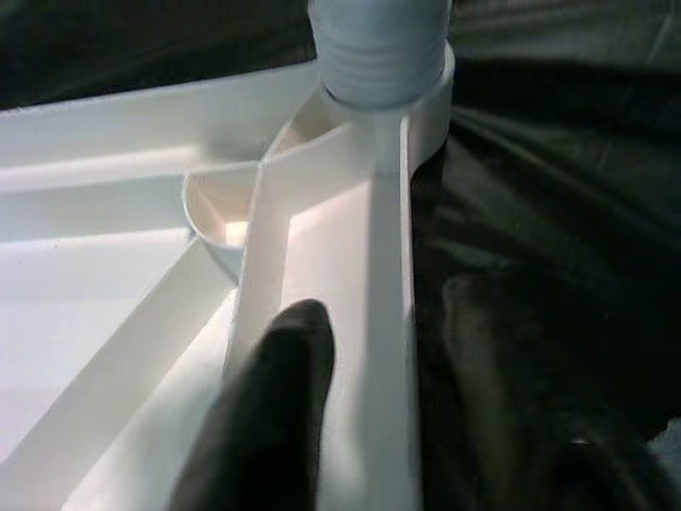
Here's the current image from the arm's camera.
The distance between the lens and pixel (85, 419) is fourteen centimetres.
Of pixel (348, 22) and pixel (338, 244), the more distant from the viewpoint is pixel (338, 244).
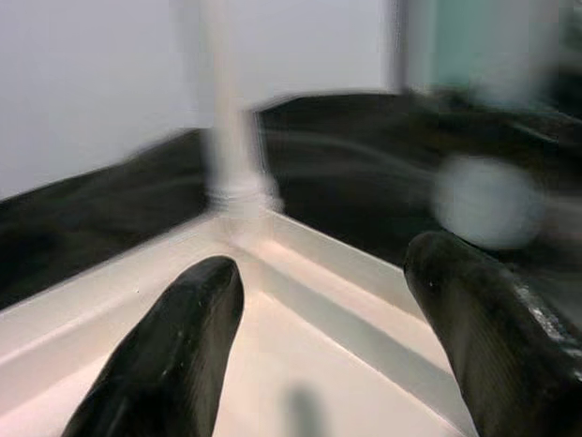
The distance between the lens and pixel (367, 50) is eighty centimetres.
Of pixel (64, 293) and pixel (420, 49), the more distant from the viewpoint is pixel (420, 49).
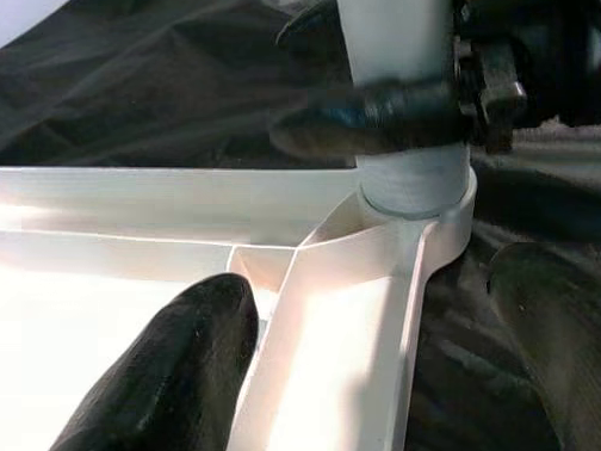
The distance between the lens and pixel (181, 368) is seven centimetres.
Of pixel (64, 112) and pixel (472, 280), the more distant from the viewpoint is pixel (64, 112).
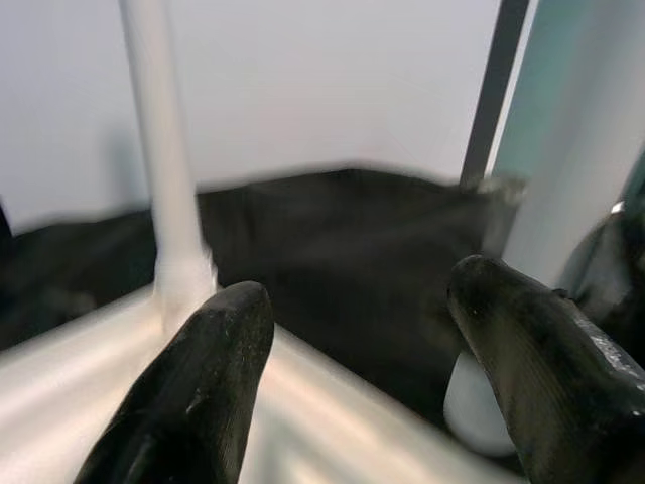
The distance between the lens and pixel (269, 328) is ten centimetres.
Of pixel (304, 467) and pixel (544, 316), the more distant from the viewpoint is pixel (304, 467).
